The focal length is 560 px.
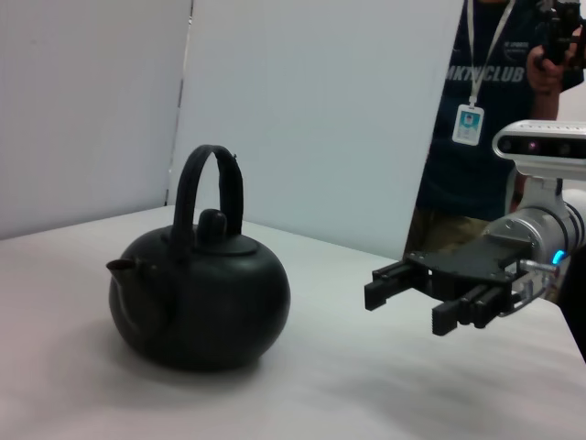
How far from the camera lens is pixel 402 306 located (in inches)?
24.66

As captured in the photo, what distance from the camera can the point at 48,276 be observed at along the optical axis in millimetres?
528

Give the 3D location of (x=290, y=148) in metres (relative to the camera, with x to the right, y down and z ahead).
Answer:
(0.006, -0.114, 0.868)

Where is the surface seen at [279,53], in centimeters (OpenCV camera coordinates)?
(-1.1, -25.4, 84.4)

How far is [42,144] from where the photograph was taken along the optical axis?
0.63m

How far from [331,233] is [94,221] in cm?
35.2

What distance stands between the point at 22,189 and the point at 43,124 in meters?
0.07

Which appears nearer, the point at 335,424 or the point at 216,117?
the point at 335,424

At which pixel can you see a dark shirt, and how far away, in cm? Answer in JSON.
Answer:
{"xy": [486, 102], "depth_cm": 132.8}

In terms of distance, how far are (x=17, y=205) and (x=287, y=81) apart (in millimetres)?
423

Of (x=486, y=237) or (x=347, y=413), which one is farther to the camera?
(x=486, y=237)

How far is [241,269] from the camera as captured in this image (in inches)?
15.02

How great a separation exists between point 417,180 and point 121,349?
0.54m

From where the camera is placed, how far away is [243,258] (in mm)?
391

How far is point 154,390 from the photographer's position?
0.36 metres

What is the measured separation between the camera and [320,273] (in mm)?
697

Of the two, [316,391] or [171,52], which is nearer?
[316,391]

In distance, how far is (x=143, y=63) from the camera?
77.3 cm
